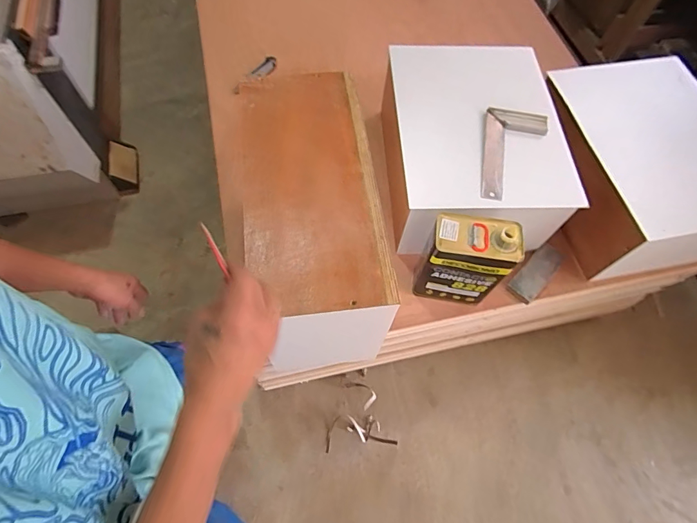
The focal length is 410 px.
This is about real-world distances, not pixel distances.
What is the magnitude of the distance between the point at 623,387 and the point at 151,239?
1.704 meters

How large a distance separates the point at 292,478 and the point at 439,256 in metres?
0.805

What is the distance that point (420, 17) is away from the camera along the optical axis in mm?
1417

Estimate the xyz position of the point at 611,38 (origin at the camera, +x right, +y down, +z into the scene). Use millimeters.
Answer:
(1097, -928, 1697)

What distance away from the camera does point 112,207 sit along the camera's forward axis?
151.9 centimetres

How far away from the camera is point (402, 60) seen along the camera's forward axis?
1031 mm

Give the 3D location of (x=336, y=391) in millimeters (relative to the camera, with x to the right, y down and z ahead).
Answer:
(-37, 408, 1280)

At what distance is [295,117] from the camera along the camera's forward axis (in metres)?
0.732

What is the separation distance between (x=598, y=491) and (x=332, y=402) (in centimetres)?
82.6

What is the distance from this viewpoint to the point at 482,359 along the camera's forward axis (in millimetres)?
1348

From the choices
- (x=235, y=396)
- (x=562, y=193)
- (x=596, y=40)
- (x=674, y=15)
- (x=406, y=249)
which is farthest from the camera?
(x=596, y=40)

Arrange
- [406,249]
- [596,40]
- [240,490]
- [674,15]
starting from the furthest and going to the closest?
[596,40] → [674,15] → [240,490] → [406,249]

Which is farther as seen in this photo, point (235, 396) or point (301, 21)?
point (301, 21)

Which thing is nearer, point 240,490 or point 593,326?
point 240,490

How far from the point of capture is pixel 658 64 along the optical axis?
40.17 inches

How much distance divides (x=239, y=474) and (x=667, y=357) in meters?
1.415

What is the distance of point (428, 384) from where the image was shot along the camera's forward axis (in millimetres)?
1319

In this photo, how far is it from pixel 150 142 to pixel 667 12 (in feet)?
6.615

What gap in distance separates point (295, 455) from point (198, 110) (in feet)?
4.737

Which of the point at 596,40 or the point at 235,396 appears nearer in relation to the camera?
the point at 235,396

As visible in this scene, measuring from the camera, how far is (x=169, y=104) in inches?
69.76

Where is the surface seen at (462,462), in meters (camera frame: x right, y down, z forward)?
(0.342, 0.604, 1.225)

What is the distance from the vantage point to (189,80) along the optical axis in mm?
1856
